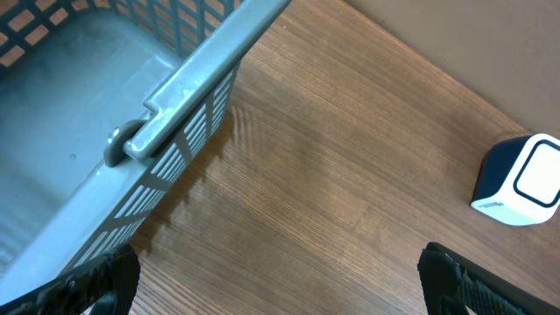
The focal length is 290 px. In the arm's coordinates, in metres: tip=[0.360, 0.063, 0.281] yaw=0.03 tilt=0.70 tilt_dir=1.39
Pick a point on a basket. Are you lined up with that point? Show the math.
Basket: pixel (175, 87)
Going straight down, the gripper lands at: (239, 232)
Gap right in the image ≈ -0.040 m
Gap up in the image ≈ 0.063 m
Image right, in the arm's axes = (cos(yaw), sin(yaw)) = (cos(0.03), sin(0.03)) = (1.000, 0.030)
Image up, in the arm's axes = (-sin(yaw), cos(yaw)) = (-0.030, 1.000)
Move = gap right · image right + gap up · image up = -0.040 · (1.000, 0.030) + 0.063 · (-0.030, 1.000) = (-0.042, 0.062) m
New position = tip + move = (0.360, 0.063) + (-0.042, 0.062) = (0.318, 0.125) m
Length of the move = √((-0.042)² + 0.062²) = 0.075 m
Lined up (within 0.02 m)? 0.075 ≥ 0.02, so no
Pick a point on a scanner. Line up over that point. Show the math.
Scanner: pixel (521, 178)
Going straight down, the gripper lands at: (239, 232)
Gap right in the image ≈ 0.382 m
Gap up in the image ≈ 0.075 m
Image right, in the arm's axes = (cos(yaw), sin(yaw)) = (cos(0.03), sin(0.03)) = (1.000, 0.030)
Image up, in the arm's axes = (-sin(yaw), cos(yaw)) = (-0.030, 1.000)
Move = gap right · image right + gap up · image up = 0.382 · (1.000, 0.030) + 0.075 · (-0.030, 1.000) = (0.380, 0.086) m
New position = tip + move = (0.360, 0.063) + (0.380, 0.086) = (0.740, 0.149) m
Length of the move = √(0.380² + 0.086²) = 0.390 m
Already lined up (within 0.02 m)? 0.390 ≥ 0.02, so no
